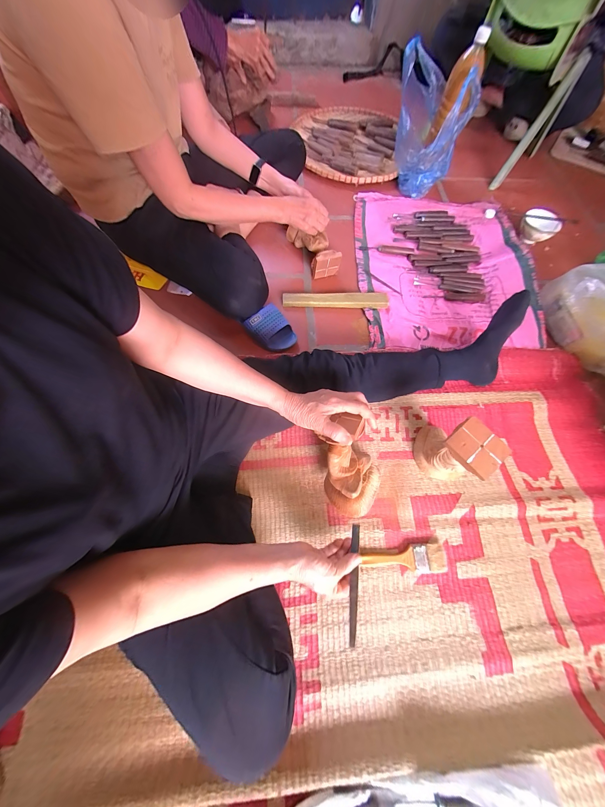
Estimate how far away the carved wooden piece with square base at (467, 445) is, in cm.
48.5
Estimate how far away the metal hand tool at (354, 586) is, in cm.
41.3
